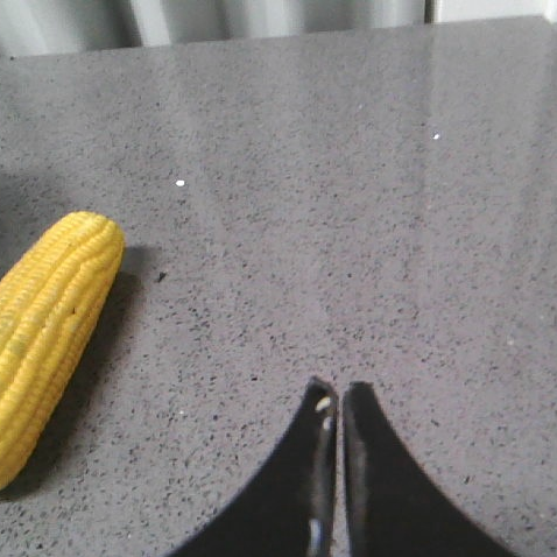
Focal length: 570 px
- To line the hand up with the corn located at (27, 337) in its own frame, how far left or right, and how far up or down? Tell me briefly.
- It's 13.6cm left and 4.6cm down in the gripper's frame.
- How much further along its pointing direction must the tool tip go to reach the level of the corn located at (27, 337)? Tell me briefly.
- Something like 12.8cm.
